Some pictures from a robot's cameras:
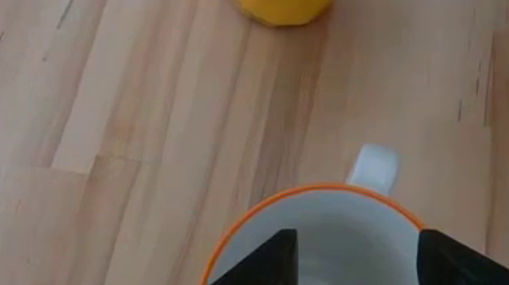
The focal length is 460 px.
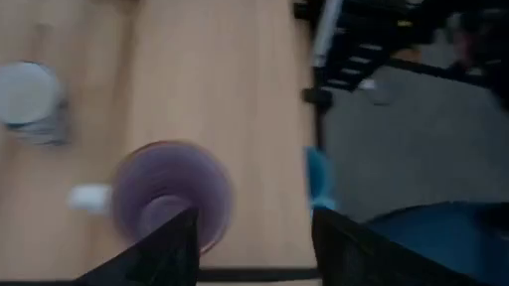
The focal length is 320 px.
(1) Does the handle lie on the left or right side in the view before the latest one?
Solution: right
